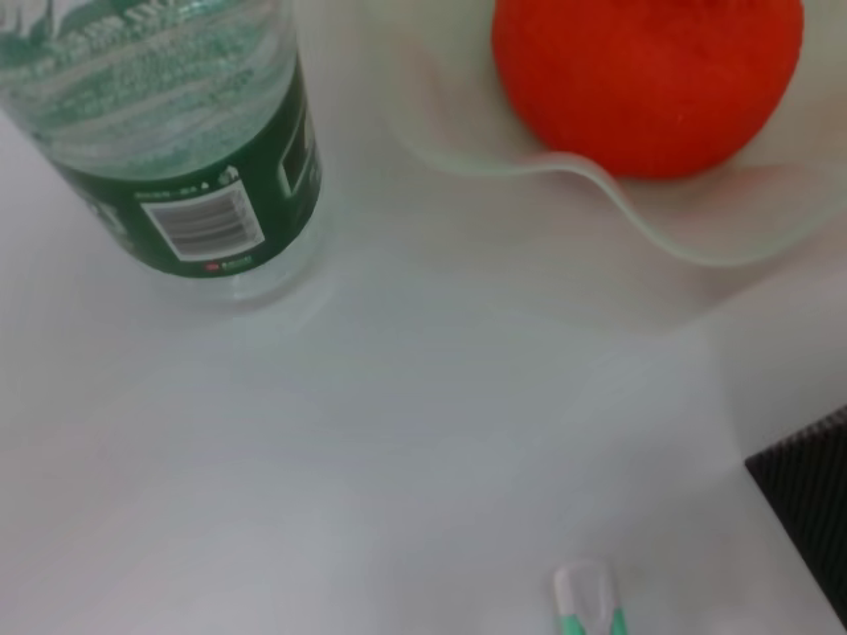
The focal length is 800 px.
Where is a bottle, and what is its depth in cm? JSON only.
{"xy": [166, 106], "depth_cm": 14.5}
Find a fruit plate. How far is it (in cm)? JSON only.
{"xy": [733, 214], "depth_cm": 24.9}
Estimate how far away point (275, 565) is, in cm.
21.1
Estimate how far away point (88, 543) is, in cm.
21.1
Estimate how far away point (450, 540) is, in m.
0.21
